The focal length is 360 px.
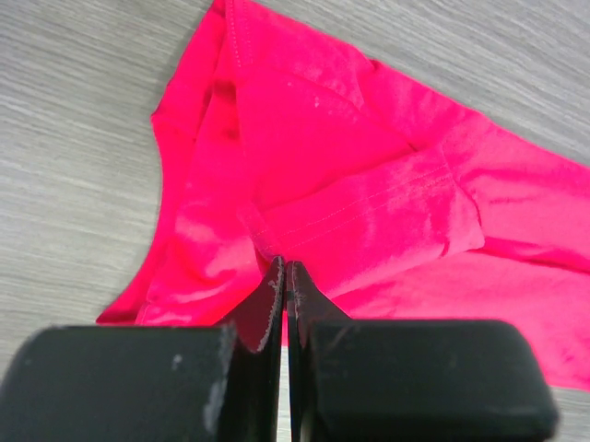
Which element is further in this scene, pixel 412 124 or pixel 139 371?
pixel 412 124

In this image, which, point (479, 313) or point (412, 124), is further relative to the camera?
point (479, 313)

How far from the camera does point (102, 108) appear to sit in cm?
22.1

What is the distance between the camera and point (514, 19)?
27.0 cm

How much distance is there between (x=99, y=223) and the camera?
239 millimetres

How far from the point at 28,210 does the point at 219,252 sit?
0.12 metres

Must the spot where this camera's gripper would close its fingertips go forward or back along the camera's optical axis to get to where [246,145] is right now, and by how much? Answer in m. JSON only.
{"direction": "forward", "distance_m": 0.081}

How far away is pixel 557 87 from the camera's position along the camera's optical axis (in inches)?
11.57

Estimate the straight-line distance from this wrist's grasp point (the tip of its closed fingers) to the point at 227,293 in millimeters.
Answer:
124

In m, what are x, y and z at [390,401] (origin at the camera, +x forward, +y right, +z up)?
(0.030, 0.008, -0.015)

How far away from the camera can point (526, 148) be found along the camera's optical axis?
0.981 feet

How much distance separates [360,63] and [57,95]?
19.2cm

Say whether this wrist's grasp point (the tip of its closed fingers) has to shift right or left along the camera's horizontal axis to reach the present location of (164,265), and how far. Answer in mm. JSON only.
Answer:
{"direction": "left", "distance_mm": 87}

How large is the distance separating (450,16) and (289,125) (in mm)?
145

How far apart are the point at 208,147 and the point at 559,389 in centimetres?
45.5

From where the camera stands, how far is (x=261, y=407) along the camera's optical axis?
0.06 m

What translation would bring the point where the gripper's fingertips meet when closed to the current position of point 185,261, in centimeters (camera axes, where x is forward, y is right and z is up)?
(9.9, -7.2, -0.9)

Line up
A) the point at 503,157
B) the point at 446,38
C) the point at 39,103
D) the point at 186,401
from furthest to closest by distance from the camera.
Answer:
the point at 503,157 → the point at 446,38 → the point at 39,103 → the point at 186,401

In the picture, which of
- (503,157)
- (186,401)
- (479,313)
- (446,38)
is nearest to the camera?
(186,401)

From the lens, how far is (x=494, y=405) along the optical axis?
0.098 feet

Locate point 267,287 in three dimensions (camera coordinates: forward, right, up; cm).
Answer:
(11.1, -0.9, -2.0)

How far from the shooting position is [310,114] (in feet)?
0.78

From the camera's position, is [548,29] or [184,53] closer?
[184,53]

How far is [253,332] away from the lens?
0.250ft

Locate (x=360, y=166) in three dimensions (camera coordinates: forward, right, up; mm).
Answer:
(250, 45, 39)

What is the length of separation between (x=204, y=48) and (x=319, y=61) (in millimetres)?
73

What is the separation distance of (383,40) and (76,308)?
0.28 meters
